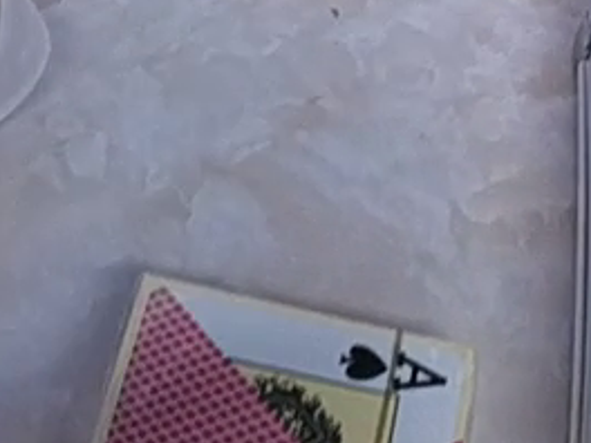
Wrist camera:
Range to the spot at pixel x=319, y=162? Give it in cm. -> The spot at pixel x=319, y=162 sits about 24.8 cm away.
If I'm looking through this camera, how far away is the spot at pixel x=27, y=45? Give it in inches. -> Somewhere near 9.1 in.
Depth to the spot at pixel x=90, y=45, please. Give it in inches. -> 10.4 in.
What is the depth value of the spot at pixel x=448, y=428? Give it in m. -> 0.191 m or so.
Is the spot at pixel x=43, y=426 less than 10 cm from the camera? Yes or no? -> no
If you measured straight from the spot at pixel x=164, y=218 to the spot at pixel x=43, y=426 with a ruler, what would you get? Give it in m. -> Just about 0.071 m.
